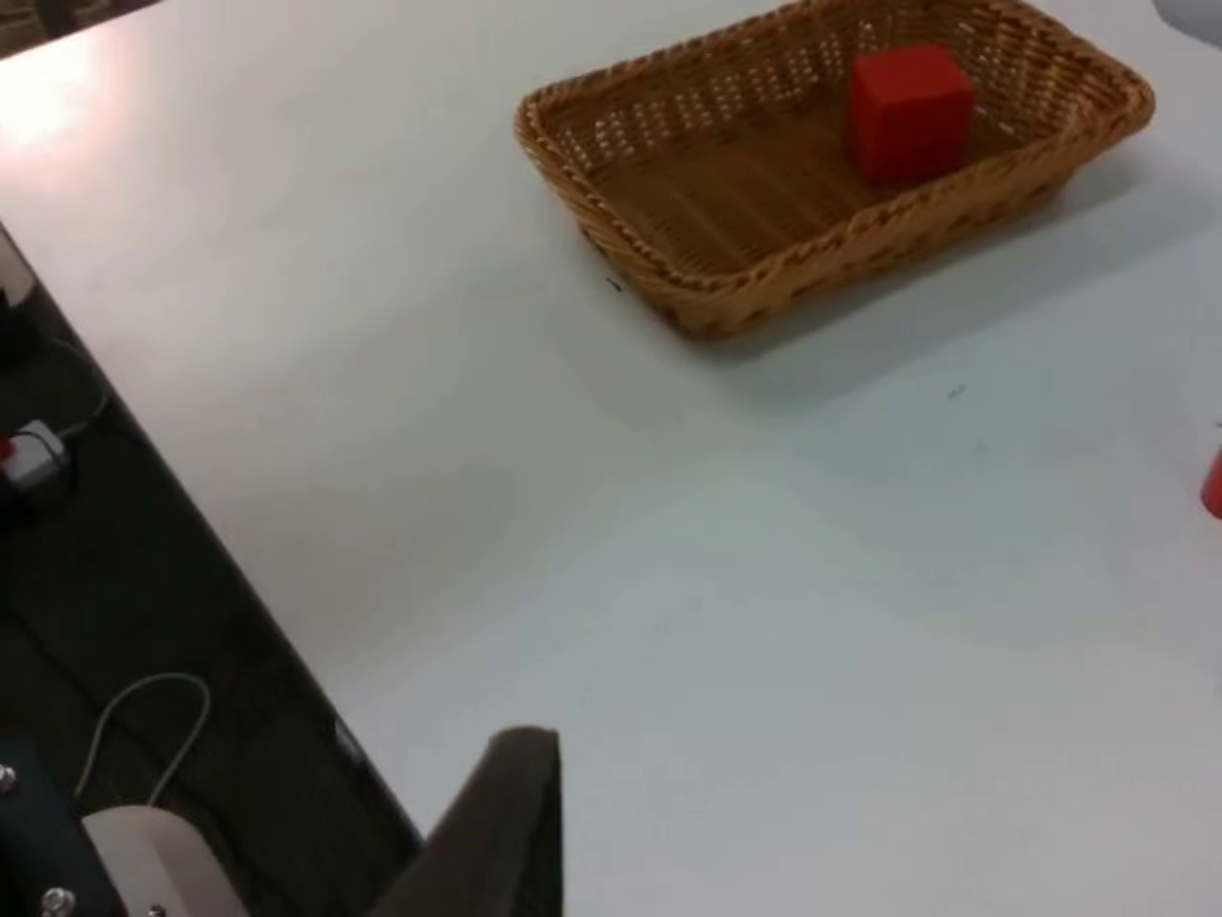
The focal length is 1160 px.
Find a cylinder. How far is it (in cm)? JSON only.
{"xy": [1211, 482], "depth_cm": 48.4}
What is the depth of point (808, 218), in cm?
61.4
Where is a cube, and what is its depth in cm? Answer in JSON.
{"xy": [909, 113], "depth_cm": 59.3}
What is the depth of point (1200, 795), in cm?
40.7
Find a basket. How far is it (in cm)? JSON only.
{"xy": [592, 199], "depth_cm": 55.6}
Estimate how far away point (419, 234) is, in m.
0.649
